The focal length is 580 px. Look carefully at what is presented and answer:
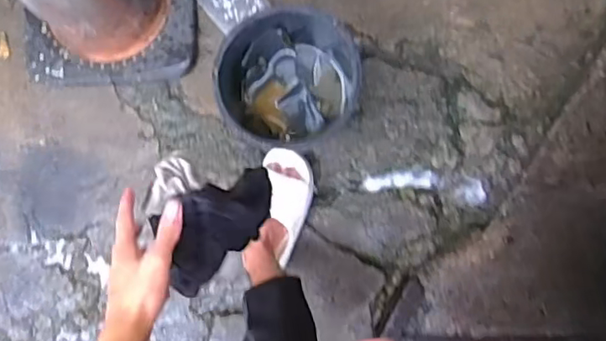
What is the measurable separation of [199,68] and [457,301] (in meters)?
0.779

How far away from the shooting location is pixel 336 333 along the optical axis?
4.095 feet

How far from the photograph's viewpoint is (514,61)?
1.335 meters

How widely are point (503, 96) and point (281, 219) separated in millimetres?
580

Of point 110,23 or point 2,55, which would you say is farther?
point 2,55

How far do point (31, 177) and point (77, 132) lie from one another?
0.154 meters

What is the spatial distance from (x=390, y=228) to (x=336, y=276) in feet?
0.530

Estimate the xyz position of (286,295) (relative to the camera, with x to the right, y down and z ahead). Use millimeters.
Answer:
(-27, 208, 961)

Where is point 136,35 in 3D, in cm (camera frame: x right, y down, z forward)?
(-36.8, -29.7, 127.0)

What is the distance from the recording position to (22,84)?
1359 millimetres

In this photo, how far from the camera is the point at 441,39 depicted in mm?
1330

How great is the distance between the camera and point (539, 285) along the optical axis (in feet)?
4.133

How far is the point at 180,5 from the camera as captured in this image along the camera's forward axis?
1.322m

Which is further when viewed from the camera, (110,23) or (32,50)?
(32,50)

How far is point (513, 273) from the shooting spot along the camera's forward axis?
1.258m

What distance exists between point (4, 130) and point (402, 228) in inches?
37.82

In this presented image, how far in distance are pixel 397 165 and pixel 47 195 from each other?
82.5cm

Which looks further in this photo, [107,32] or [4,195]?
[4,195]

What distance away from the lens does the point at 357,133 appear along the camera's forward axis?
1.312 metres

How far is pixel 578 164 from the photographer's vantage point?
1281 mm

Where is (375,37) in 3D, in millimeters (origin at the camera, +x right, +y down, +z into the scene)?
(167, -306, 1323)
